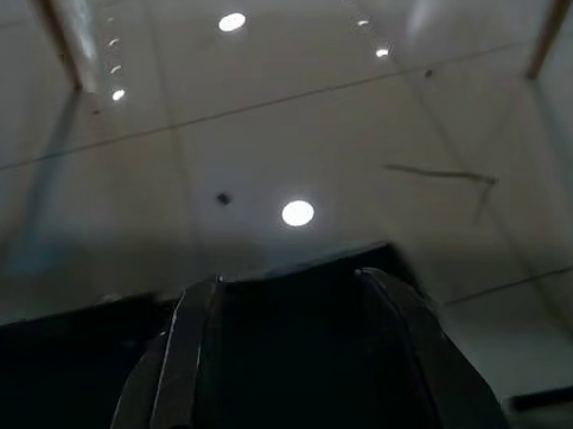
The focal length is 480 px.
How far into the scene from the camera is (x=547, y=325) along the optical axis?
884 millimetres

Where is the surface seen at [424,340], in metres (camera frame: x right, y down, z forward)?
(0.023, 0.021, 0.083)

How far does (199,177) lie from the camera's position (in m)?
1.08

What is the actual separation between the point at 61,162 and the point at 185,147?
0.967ft

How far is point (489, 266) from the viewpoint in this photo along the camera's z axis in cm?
94.3

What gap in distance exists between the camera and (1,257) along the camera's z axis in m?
0.96

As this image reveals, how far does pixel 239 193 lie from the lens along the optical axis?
104.6cm

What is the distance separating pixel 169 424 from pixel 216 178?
3.349 feet

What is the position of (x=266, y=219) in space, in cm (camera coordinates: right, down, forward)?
(-4.4, 1.2, 100.5)

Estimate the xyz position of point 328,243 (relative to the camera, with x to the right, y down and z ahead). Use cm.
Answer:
(7.9, 5.8, 97.0)

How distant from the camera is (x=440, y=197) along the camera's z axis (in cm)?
103.0

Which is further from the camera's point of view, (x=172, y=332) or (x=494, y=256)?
(x=494, y=256)

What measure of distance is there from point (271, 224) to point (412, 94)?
0.51 m

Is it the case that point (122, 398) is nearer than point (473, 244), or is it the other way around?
point (122, 398)

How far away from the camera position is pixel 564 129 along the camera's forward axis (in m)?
1.13

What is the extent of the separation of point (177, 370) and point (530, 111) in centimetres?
125.7

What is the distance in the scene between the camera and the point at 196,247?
3.182ft

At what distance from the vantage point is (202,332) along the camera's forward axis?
8.2 centimetres

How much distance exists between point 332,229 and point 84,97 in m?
0.75

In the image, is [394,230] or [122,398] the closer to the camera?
[122,398]

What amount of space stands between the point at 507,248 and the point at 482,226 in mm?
60
